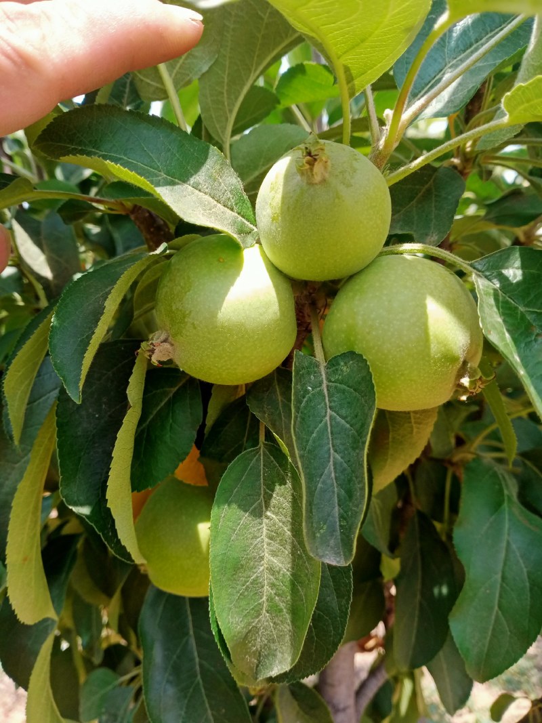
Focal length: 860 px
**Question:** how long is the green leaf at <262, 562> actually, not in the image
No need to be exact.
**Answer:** 65mm

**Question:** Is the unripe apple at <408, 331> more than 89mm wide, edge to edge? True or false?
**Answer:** false

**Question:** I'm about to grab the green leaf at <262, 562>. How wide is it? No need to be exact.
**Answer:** 30mm

